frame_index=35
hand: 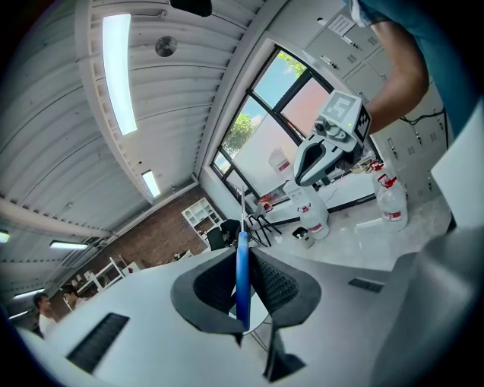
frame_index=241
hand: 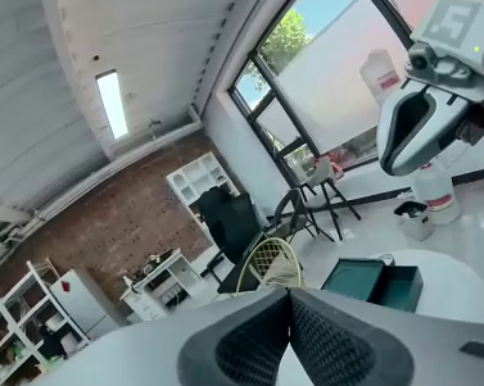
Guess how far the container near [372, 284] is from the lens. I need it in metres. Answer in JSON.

{"result_m": 0.43}

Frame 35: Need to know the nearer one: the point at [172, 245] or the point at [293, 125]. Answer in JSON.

{"result": "point at [293, 125]"}

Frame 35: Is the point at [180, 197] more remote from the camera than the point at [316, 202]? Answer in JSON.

{"result": true}

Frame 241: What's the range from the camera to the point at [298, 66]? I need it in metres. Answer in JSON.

{"result_m": 2.86}

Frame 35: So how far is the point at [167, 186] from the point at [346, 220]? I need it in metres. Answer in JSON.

{"result_m": 5.90}

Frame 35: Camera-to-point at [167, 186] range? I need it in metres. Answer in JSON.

{"result_m": 4.49}

